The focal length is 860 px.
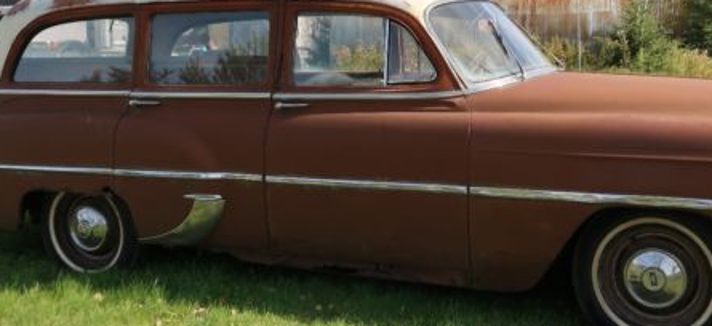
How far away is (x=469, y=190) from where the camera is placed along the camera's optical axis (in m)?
4.23

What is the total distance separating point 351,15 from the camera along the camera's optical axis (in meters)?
4.67

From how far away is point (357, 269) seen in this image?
473 cm

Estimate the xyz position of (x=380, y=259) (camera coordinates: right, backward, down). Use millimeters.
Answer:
(129, -4613, 517)

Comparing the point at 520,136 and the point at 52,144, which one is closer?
the point at 520,136

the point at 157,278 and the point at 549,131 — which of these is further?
the point at 157,278

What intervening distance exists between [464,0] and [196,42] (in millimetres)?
1592

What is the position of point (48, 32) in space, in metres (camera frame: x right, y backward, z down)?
(-1.97, -5.64, -0.84)

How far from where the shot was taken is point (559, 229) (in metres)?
4.07

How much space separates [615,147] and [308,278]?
2110 mm

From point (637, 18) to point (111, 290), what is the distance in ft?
46.2

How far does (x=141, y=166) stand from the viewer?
5.09 m

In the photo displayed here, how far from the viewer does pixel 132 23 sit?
17.3ft

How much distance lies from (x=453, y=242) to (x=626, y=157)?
98cm

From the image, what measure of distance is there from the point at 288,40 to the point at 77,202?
5.89 ft

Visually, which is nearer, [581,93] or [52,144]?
[581,93]

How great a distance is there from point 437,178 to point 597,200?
2.64 feet

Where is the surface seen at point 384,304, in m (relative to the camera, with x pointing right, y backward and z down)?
(0.16, -4.66, 0.76)

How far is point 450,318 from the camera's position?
4.39 metres

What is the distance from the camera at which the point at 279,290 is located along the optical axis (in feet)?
16.4

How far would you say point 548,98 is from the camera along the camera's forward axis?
4238mm
